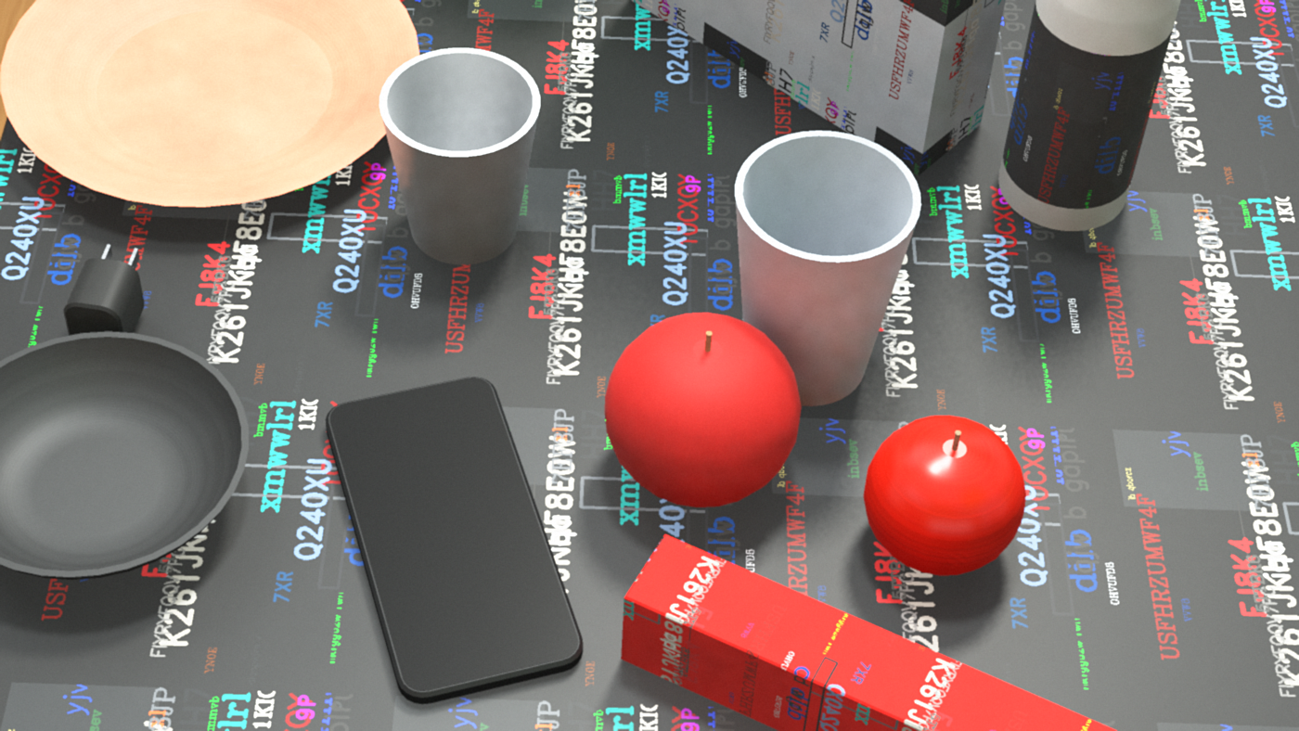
Question: Check whether the distance from the camera to the plug located at [105, 296] is below 2.3 m. Reply YES or NO.
Answer: YES.

Question: For the plate located at [202, 92] and the bowl located at [111, 453], which is farther from the camera?
Answer: The plate.

Question: Is the gap between the camera and the cup located at [822, 217] smaller than 0.8 m? Reply YES or NO.
Answer: NO.

Question: Is the spot at pixel [0, 122] nearer the camera than the spot at pixel [799, 368], or is it the reverse?
Answer: The spot at pixel [799, 368].

Question: How distant is the plate located at [202, 92] from the bowl located at [111, 453]?
Answer: ~0.230 m.

Question: By what amount is the spot at pixel [559, 4] deeper than the spot at pixel [418, 451]?
Answer: ~0.211 m.

Question: need distance the plug located at [105, 296] to the cup located at [822, 217]
Answer: ~0.317 m.

Question: I'd like the distance from the camera to the spot at pixel [109, 185].
Answer: ~1.073 m.

